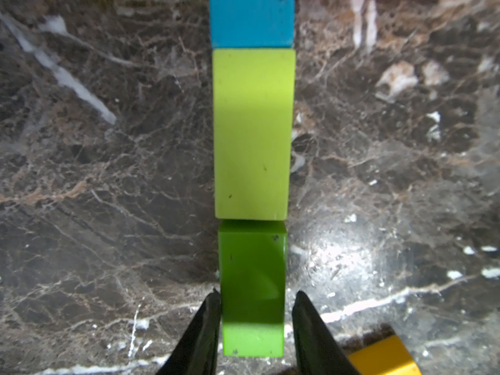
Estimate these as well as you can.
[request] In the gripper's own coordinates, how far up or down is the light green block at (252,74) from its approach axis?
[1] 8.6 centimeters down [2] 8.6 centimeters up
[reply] [2] 8.6 centimeters up
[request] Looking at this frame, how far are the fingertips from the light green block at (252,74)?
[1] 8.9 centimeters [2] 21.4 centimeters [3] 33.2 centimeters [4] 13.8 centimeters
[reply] [1] 8.9 centimeters
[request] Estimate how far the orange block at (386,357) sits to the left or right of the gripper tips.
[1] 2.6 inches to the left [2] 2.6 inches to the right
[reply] [2] 2.6 inches to the right
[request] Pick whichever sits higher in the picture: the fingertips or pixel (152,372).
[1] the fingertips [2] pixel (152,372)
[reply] [1] the fingertips
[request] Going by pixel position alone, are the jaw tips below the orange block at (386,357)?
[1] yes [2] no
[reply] [2] no
